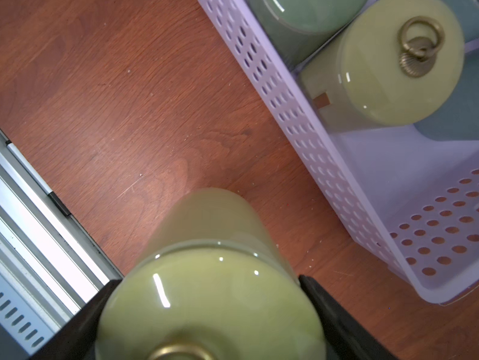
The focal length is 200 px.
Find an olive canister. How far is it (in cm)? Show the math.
Position in the image: (381, 78)
Edge pixels: (350, 24), (427, 115)
Size in pixels = sqrt((427 - 350)^2 + (115 - 24)^2) = 119 px
True size: about 7.6 cm
Distance from the camera = focal length * true size / size in pixels = 200 * 7.6 / 119 = 12.8 cm
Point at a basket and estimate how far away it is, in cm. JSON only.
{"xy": [405, 187], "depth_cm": 22.9}
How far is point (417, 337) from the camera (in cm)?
25.1
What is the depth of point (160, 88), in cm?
21.2
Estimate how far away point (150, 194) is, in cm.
22.4
